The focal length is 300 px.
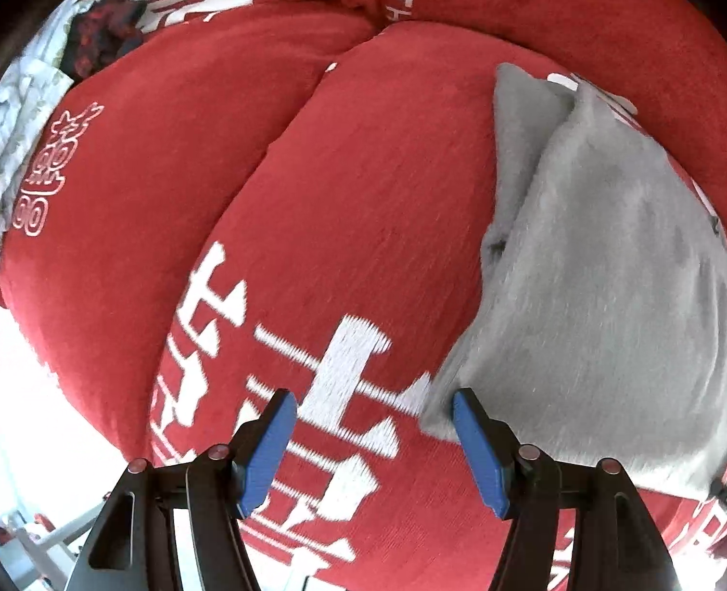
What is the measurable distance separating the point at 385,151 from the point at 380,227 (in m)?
0.054

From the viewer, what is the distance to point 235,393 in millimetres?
145

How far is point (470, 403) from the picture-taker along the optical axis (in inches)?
3.89

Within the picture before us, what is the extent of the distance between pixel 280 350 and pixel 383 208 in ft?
0.303

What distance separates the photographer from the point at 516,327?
11.3 centimetres

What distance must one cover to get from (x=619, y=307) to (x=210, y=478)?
18.3cm

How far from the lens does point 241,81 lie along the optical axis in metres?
0.188

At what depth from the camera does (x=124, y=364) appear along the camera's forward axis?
0.539 ft

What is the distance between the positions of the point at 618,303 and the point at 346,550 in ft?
0.684

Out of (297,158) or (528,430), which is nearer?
(528,430)

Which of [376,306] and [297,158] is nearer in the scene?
[376,306]

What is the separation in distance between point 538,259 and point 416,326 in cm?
6.6

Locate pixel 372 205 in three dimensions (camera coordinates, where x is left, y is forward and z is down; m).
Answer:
(-0.005, 0.157, -0.050)

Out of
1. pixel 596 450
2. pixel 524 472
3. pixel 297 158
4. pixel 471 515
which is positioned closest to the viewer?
pixel 524 472

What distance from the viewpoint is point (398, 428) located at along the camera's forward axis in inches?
5.20

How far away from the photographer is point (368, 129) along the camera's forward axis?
0.172 metres

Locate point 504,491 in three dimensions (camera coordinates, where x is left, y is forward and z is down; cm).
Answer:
(-3.8, 6.1, 5.3)

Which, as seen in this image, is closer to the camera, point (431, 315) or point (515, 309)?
point (515, 309)

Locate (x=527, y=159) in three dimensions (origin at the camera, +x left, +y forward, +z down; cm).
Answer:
(-9.1, 13.5, -7.8)

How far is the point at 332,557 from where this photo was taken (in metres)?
0.133

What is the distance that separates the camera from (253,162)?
0.189 meters

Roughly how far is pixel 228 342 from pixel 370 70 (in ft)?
0.741

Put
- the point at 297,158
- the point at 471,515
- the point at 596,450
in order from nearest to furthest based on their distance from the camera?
1. the point at 596,450
2. the point at 471,515
3. the point at 297,158
